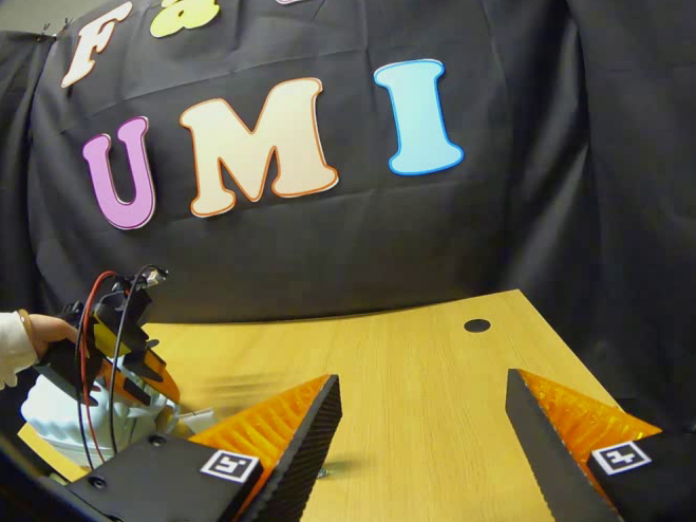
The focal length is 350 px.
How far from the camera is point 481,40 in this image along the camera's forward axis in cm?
63.8

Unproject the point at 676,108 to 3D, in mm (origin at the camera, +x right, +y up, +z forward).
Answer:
(688, 368, 391)

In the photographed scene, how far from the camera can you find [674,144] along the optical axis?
0.436m

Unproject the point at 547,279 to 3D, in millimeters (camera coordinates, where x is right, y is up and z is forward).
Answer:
(547, -69, 821)

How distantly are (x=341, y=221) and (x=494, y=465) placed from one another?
62.8cm

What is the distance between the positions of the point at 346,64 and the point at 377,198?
1.267 ft

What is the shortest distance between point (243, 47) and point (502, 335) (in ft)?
3.268

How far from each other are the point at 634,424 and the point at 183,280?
3.199 ft

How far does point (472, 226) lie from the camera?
0.761 m

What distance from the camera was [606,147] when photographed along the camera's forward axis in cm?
65.2

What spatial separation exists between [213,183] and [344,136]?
346 millimetres

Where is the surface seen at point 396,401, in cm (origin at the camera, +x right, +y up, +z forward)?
(6.7, -25.8, 50.3)

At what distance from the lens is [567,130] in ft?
2.257

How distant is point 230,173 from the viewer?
30.19 inches

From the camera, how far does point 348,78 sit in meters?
0.705

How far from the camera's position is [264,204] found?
0.778 meters

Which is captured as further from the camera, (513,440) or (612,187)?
(612,187)

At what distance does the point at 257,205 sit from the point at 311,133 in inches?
8.98

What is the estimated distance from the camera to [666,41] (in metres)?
0.323

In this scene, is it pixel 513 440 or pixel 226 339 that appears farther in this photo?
pixel 226 339

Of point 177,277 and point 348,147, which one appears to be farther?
point 177,277
